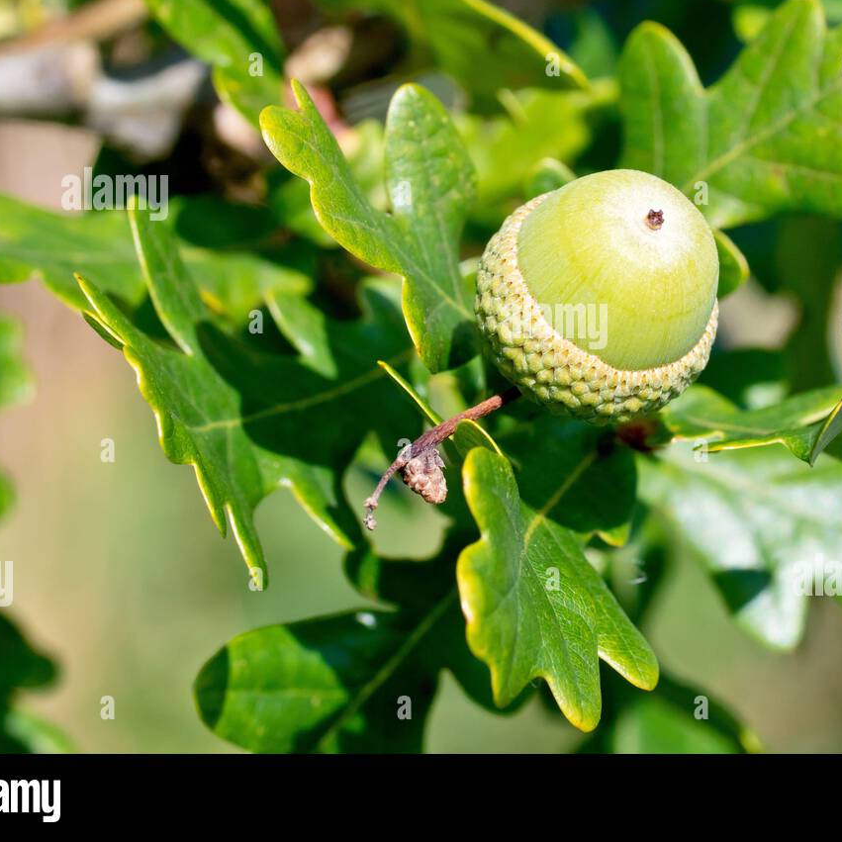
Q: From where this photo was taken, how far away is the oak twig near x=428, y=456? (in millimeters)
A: 129
